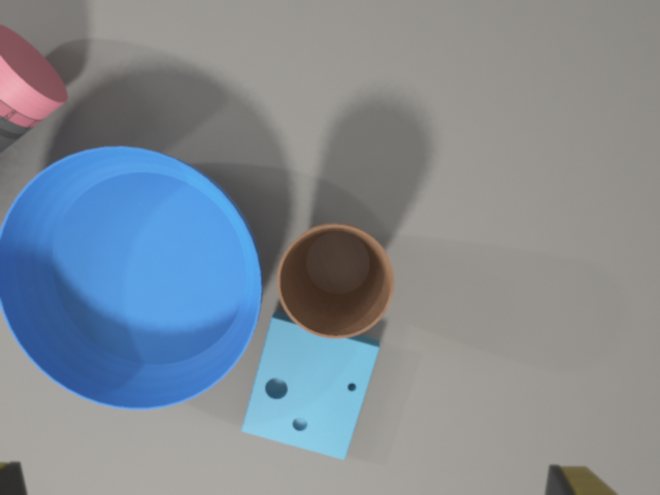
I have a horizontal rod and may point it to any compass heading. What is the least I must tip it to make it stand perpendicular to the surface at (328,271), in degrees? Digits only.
90
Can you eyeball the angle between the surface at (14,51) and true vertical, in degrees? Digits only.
0
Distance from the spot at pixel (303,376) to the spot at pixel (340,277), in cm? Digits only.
6
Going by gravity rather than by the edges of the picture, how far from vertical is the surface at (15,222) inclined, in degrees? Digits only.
7
